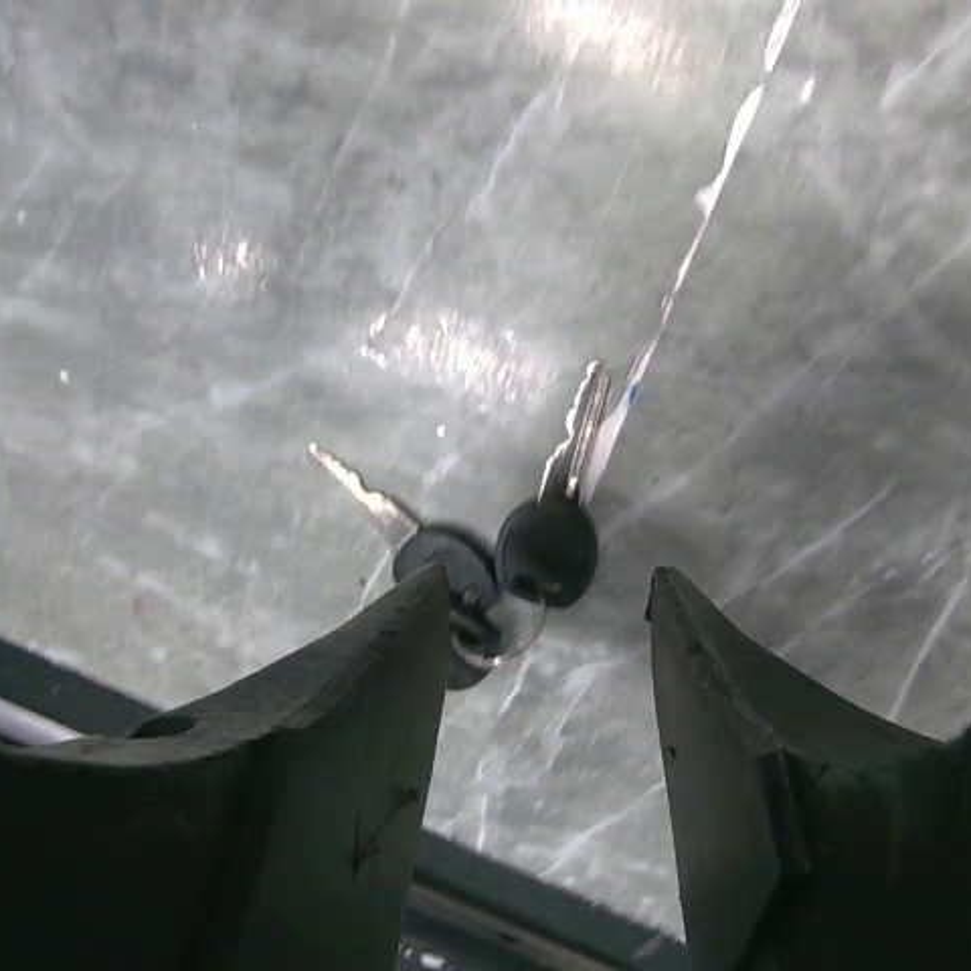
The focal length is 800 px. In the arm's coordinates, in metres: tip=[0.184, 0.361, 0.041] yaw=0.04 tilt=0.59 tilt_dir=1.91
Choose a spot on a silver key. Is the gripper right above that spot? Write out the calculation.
Silver key: pixel (565, 470)
Going straight down, the gripper lands at: (571, 537)
Offset right in the picture ≈ -0.002 m
Offset up in the picture ≈ 0.013 m
Picture right, in the arm's axes = (cos(yaw), sin(yaw)) = (cos(0.04), sin(0.04)) = (0.999, 0.040)
Picture up, in the arm's axes = (-sin(yaw), cos(yaw)) = (-0.040, 0.999)
Move = offset right × picture right + offset up × picture up = -0.002 × (0.999, 0.040) + 0.013 × (-0.040, 0.999) = (-0.003, 0.013) m
Goal = tip + move = (0.184, 0.361) + (-0.003, 0.013) = (0.181, 0.374) m
Length of the move = √((-0.003)² + 0.013²) = 0.013 m
Lined up (within 0.02 m)? 0.013 < 0.02, so yes
